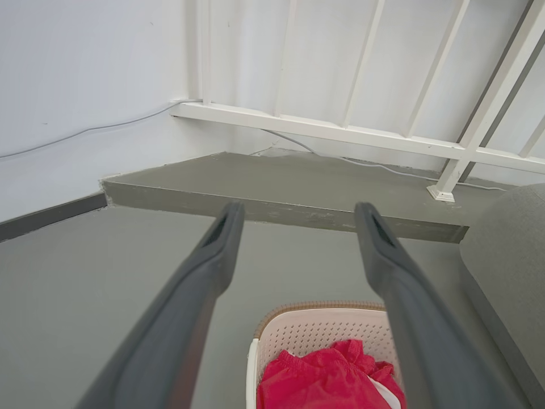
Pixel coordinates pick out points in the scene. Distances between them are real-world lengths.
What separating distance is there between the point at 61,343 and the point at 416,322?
0.616 metres

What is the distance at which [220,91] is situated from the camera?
0.786 metres

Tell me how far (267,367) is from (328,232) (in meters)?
0.415

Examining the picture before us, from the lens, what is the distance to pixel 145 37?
1.926ft

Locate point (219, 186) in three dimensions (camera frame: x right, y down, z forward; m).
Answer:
(-0.144, -0.052, 0.769)

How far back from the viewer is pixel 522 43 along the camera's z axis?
60.2 centimetres

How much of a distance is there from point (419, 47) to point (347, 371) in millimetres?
915

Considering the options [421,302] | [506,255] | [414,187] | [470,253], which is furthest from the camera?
[414,187]

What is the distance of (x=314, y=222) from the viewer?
0.778 meters

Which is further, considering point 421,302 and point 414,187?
point 414,187

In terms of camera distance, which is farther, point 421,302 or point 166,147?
point 166,147

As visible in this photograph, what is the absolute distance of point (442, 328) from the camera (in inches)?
2.28

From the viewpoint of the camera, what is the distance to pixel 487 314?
0.542 metres

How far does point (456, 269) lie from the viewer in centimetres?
72.5

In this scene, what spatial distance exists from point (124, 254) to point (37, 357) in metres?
0.237

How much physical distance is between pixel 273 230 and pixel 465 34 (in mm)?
834

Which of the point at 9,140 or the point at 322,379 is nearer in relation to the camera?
the point at 322,379

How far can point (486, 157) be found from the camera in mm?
777

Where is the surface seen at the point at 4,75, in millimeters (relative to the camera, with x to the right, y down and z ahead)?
(-469, -225, 471)

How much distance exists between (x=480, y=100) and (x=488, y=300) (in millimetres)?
647

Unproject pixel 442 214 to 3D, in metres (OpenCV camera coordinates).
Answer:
(0.516, 0.030, 0.803)

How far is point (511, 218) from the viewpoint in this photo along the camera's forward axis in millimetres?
505

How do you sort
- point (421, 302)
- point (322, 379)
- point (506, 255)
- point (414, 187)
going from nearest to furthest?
1. point (421, 302)
2. point (322, 379)
3. point (506, 255)
4. point (414, 187)
